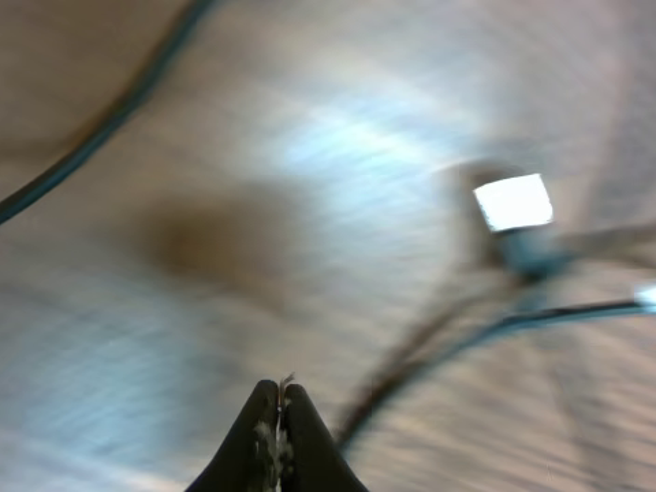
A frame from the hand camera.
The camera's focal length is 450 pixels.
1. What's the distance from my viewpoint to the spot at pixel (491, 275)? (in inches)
Approximately 4.9 in.
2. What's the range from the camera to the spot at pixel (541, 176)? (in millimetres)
Depth: 118 mm.
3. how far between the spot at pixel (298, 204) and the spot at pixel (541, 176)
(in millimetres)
I'd say 63 mm.
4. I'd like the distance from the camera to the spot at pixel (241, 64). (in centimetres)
That's 9.3 cm.
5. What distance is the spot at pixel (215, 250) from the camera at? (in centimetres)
It's 10.4 cm away.
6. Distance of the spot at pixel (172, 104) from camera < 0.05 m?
no
